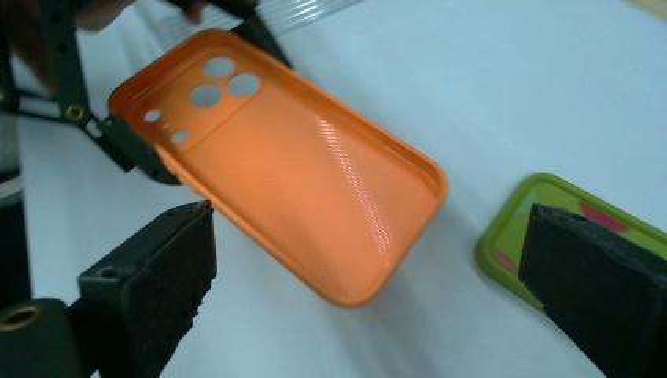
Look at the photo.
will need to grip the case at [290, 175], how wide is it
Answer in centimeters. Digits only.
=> 7.6
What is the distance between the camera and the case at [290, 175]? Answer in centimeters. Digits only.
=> 15.8
